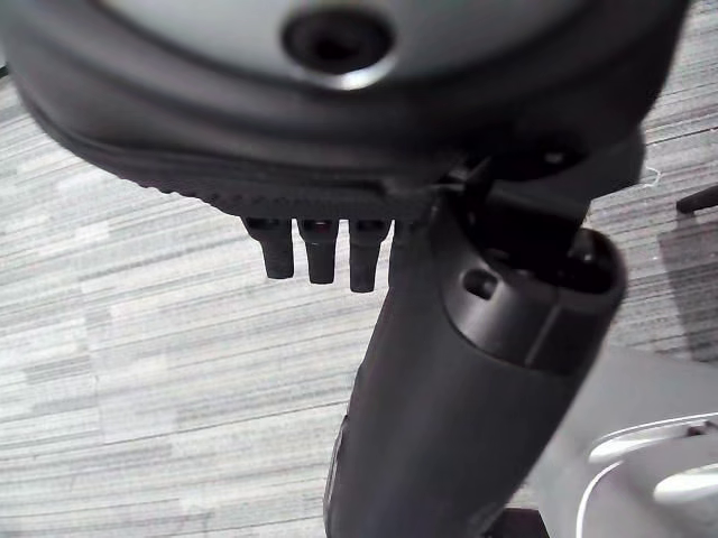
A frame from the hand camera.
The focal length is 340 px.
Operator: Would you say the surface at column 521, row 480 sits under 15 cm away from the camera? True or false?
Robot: True
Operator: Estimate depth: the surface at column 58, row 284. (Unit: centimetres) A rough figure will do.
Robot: 72 cm
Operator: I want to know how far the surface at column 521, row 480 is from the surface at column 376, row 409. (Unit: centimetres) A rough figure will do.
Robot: 4 cm
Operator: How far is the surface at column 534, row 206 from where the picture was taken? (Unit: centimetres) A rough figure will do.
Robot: 6 cm
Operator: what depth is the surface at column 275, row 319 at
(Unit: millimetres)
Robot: 640 mm
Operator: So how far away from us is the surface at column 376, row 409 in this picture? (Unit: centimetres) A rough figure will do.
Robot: 9 cm
